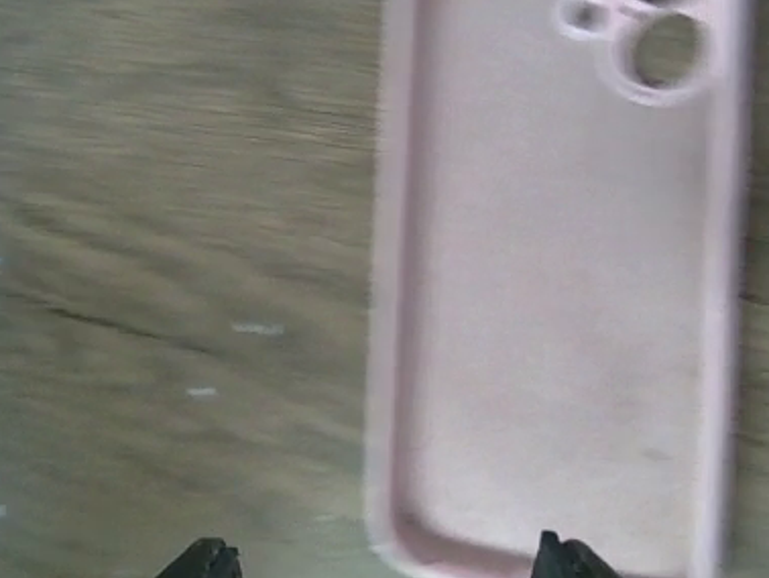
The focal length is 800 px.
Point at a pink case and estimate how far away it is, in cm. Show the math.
Location: (564, 190)
Opposite edges: (374, 230), (738, 246)
Span in pixels = √((738 - 374)² + (246 - 230)²) = 364 px
Real span ≈ 8.5 cm
Distance from the camera = focal length × real span / span in pixels = 800 × 8.5 / 364 = 18.7 cm
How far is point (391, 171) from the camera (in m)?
0.199
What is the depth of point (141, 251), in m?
0.242
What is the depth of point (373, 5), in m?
0.204
